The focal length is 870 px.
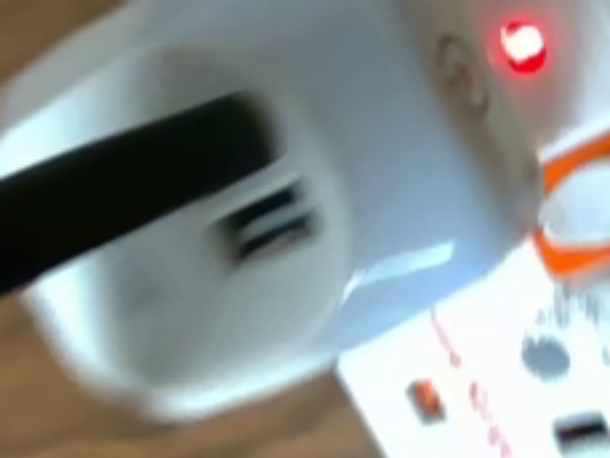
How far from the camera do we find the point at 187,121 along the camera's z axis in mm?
81

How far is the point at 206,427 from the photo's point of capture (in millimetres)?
203

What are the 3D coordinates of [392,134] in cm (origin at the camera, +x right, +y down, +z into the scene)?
(0.9, -0.9, 8.5)

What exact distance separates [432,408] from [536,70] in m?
0.056

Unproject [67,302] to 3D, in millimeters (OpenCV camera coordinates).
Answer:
(-29, 9, 116)

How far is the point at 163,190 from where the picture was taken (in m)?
0.076

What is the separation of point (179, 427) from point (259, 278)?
0.120m

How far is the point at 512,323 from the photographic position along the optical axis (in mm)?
120

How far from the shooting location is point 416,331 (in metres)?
0.130

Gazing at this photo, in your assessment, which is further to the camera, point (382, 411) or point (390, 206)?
point (382, 411)

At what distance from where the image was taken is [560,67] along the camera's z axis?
106mm

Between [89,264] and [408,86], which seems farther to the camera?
[89,264]

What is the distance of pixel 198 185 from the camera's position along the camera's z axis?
3.11 inches

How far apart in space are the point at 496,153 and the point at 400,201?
1.3 cm

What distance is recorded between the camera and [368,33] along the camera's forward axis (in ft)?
0.280

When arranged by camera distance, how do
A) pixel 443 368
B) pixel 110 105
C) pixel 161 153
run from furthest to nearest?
pixel 443 368 > pixel 110 105 > pixel 161 153

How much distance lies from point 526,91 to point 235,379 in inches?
2.00

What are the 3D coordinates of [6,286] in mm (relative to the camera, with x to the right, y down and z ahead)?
(-22, 4, 69)

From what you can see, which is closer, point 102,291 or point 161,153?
point 161,153

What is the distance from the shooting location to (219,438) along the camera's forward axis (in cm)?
20.2

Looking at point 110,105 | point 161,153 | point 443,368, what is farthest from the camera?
point 443,368

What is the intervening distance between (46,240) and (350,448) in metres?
0.125
